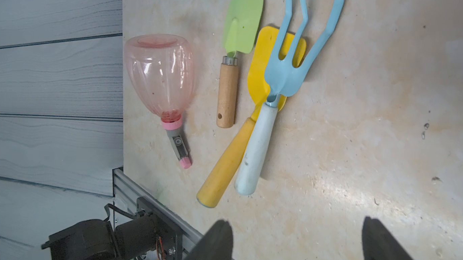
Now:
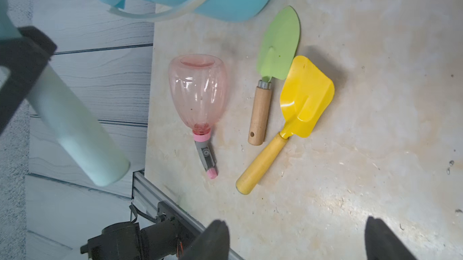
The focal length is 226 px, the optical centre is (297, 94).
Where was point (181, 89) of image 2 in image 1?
[140, 71]
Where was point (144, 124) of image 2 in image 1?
[120, 119]
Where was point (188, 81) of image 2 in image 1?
[147, 62]
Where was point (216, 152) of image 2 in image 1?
[189, 140]
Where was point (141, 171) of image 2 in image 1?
[120, 168]
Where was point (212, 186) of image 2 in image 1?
[187, 176]
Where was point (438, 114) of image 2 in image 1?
[411, 72]
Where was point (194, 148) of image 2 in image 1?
[167, 138]
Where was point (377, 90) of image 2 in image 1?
[345, 54]
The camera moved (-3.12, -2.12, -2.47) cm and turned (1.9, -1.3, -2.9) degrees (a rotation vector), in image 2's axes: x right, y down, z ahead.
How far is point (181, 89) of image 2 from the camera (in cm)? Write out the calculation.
In image 1: (140, 71)
Lens distortion: small
With the camera's turn undone = (140, 71) rotated by (-1.9, 1.3, 2.9) degrees = (149, 71)
Shift in x = 149 - 181 = -32 px
Pixels from centre = 149 - 297 = -148 px
Depth = (focal length * move right - pixels from centre * move ahead) / shift = (226 * (-3.12) - (-148) * (-2.47)) / (-32) = (-705.12 - 365.56) / (-32) = -1070.68 / (-32) = 33.5 cm
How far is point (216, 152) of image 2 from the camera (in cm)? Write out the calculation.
In image 1: (189, 140)
Lens distortion: small
With the camera's turn undone = (189, 140) rotated by (-1.9, 1.3, 2.9) degrees = (192, 142)
Shift in x = 192 - 216 = -24 px
Pixels from centre = 192 - 297 = -105 px
Depth = (focal length * move right - pixels from centre * move ahead) / shift = (226 * (-3.12) - (-105) * (-2.47)) / (-24) = (-705.12 - 259.35) / (-24) = -964.47 / (-24) = 40.2 cm
